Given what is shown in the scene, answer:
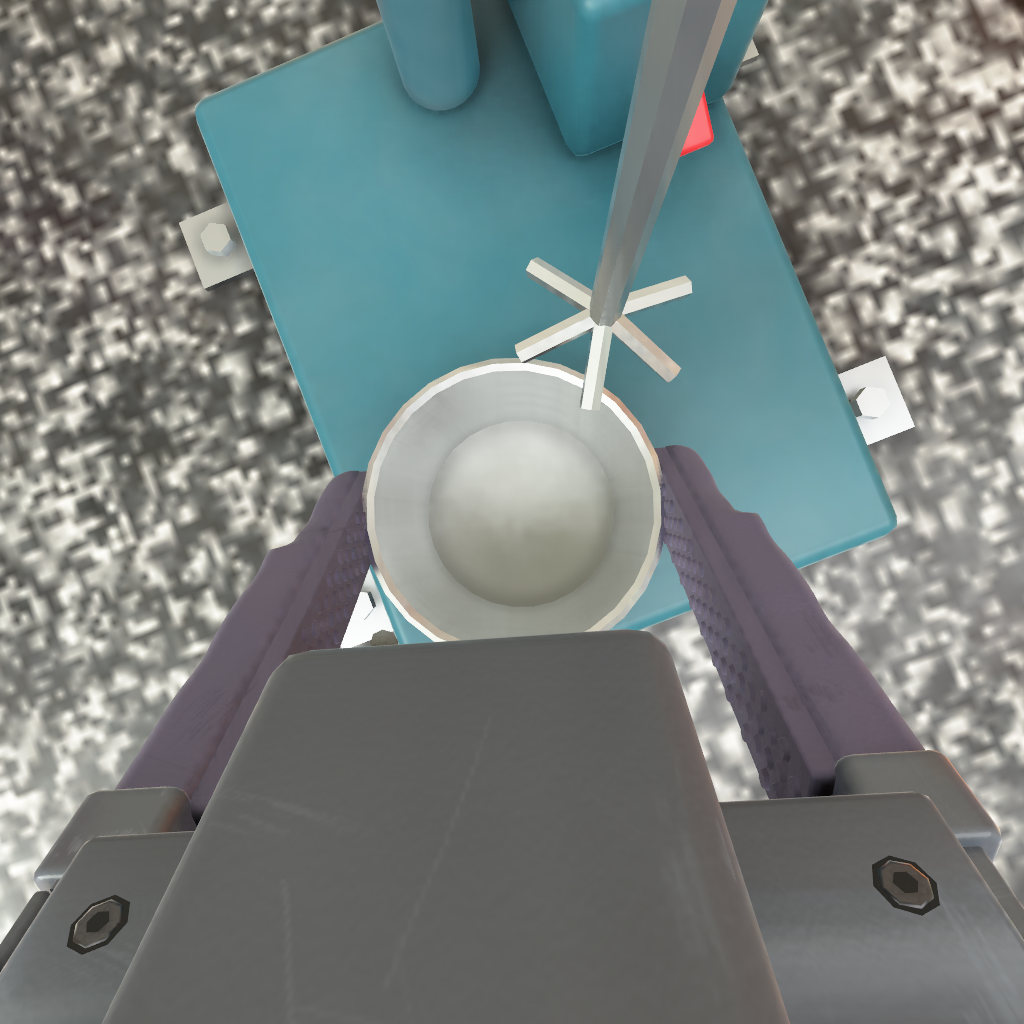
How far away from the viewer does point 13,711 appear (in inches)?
10.10

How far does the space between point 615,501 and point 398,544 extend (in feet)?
0.235

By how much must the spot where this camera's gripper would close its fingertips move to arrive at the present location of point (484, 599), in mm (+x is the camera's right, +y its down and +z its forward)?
(-9, 34, 39)

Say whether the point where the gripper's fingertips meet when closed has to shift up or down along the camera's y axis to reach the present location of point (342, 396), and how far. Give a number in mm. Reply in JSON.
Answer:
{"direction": "up", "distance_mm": 35}

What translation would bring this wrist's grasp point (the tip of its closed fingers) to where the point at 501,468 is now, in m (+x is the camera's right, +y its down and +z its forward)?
(-0.004, -0.008, 0.040)

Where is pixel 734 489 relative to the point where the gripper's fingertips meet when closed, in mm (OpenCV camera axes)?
(76, -2, 55)

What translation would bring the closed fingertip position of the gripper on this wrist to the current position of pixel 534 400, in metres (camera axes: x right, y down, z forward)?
(0.006, -0.025, 0.012)

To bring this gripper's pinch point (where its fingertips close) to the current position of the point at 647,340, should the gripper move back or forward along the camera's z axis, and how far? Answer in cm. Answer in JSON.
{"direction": "back", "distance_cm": 4.9}

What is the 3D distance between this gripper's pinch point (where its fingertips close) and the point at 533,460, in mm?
42

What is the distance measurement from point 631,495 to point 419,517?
6.4 cm

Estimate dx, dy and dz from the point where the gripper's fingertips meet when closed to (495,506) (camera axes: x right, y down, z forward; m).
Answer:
(-0.006, 0.004, 0.040)

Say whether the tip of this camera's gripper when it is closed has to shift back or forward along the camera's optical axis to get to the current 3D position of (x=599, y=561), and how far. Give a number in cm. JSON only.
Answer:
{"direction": "forward", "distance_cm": 3.8}

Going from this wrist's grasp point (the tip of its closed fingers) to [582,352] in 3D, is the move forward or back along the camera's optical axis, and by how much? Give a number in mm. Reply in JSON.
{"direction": "forward", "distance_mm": 59}

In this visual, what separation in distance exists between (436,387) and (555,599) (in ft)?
0.279

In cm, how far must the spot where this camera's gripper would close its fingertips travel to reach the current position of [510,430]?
4.5

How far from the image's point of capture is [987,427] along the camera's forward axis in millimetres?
239

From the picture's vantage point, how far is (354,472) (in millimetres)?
164

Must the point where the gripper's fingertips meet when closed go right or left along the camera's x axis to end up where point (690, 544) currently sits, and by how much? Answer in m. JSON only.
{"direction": "right", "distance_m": 0.034}

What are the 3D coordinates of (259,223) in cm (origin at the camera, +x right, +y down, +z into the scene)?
(-9.1, -10.4, 23.4)

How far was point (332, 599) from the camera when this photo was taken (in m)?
0.127
